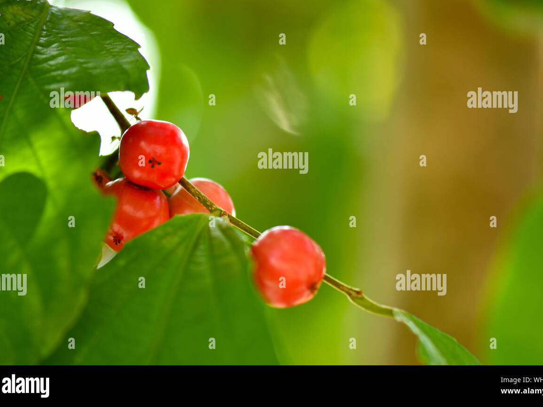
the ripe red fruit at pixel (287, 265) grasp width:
0.022 meters.
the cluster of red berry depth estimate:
0.193 meters.
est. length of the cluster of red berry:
0.067 meters.
